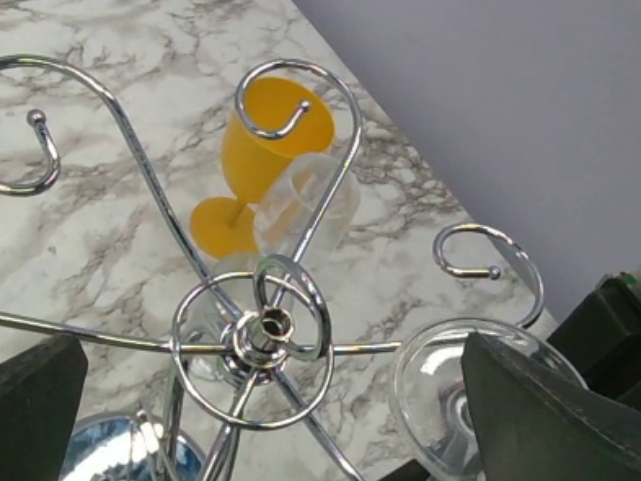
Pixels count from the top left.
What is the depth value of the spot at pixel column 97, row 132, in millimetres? About 628 millimeters
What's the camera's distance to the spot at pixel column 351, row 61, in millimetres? About 885 millimeters
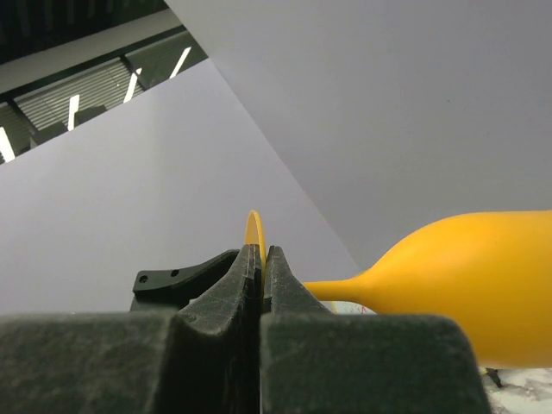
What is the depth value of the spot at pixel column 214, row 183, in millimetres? About 965 millimeters
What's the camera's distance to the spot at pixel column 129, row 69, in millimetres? About 2769 millimeters
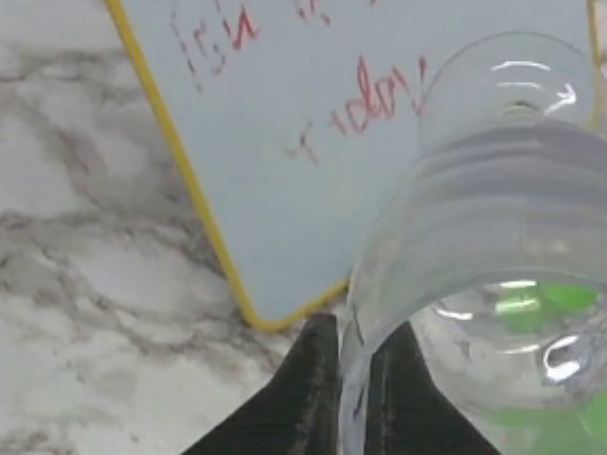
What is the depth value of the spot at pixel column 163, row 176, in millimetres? About 639 millimeters
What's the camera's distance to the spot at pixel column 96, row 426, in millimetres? About 559 millimeters
